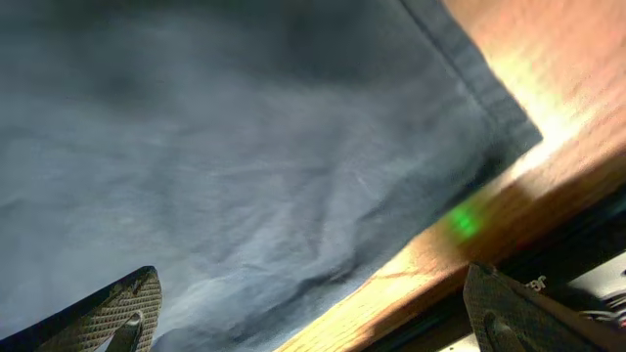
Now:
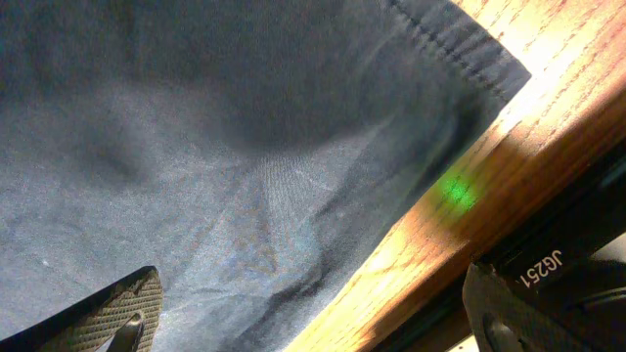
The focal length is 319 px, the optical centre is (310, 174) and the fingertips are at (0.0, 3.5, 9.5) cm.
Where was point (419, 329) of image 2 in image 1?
[413, 332]
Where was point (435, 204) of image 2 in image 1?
[446, 228]
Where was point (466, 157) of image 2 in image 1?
[481, 193]
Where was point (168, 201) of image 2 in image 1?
[244, 186]
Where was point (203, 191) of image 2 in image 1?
[277, 183]
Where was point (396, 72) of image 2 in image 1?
[449, 119]
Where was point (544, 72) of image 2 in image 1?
[552, 138]
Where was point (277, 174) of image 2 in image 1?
[344, 179]
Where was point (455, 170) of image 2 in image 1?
[469, 203]
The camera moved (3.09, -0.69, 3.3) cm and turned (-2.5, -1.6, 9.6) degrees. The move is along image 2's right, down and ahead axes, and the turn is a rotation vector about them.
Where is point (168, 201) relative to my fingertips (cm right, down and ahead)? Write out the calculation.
In image 1: (244, 186)
Lens distortion: small
Without the rotation = (244, 186) rotated by (2.5, 1.6, -9.6) degrees = (255, 182)
Disparity in x = 255 - 168 = 87 px
Pixels from centre = 255 - 310 = -55 px
Depth = (focal length * move right - pixels from centre * move ahead) / disparity = (319 * 3.09 - (-55) * 3.3) / 87 = (985.71 - (-181.5)) / 87 = 1167.21 / 87 = 13.4 cm
Right of the camera = (x - centre x) * depth / focal length = (168 - 310) * 13.4 / 319 = -6.0 cm
Down from the camera = (y - centre y) * depth / focal length = (201 - 174) * 13.4 / 319 = 1.1 cm
Offset = (right, down, depth) - fingertips = (-6.0, 1.1, 13.4) - (0.0, 3.5, 9.5) = (-6.0, -2.4, 3.9) cm
Between the fingers? no
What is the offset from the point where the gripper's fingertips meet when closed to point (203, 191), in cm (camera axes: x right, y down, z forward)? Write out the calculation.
In image 1: (277, 183)
Lens distortion: small
Without the rotation = (277, 183) rotated by (2.5, 1.6, -9.6) degrees = (287, 174)
Disparity in x = 287 - 203 = 84 px
Pixels from centre = 287 - 310 = -23 px
Depth = (focal length * move right - pixels from centre * move ahead) / disparity = (319 * 3.09 - (-23) * 3.3) / 84 = (985.71 - (-75.9)) / 84 = 1061.61 / 84 = 12.6 cm
Right of the camera = (x - centre x) * depth / focal length = (203 - 310) * 12.6 / 319 = -4.2 cm
Down from the camera = (y - centre y) * depth / focal length = (191 - 174) * 12.6 / 319 = 0.7 cm
Offset = (right, down, depth) - fingertips = (-4.2, 0.7, 12.6) - (0.0, 3.5, 9.5) = (-4.2, -2.8, 3.1) cm
Between the fingers? no
